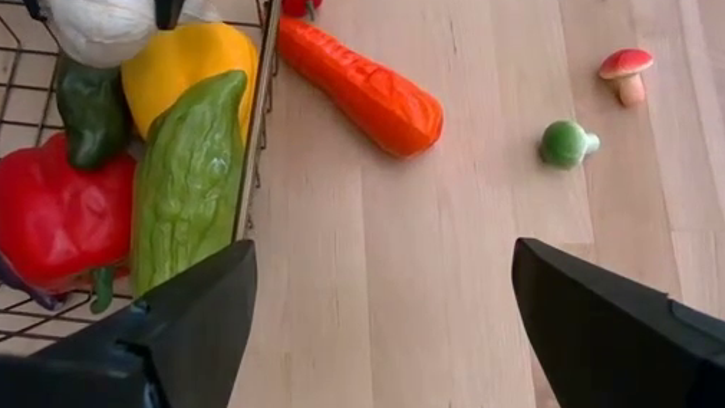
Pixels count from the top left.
<question>Nearer to camera: the yellow pepper at column 188, row 69, or the spot at column 478, row 230?</question>
<answer>The yellow pepper at column 188, row 69.</answer>
<question>Estimate the extra distance from the camera to the carrot at column 359, row 84 compared with the long green vegetable at column 188, row 178.</question>
<answer>0.076m.</answer>
<question>Work out whether the red pepper at column 59, row 213 or the toy mushroom at column 626, row 72 is the more distant one.</question>
<answer>The toy mushroom.</answer>
<question>Is the little green ball at column 567, row 144 more than 0.4m from where the picture was taken? Answer yes or no.</question>
<answer>No.</answer>
<question>I want to know how far the spot at column 562, row 357 is from the camera.</question>
<answer>0.089m.</answer>
<question>What's the range from the camera to the spot at column 384, row 92?</question>
<answer>0.273m.</answer>
<question>Depth to the spot at column 562, row 279, please.</question>
<answer>0.087m.</answer>
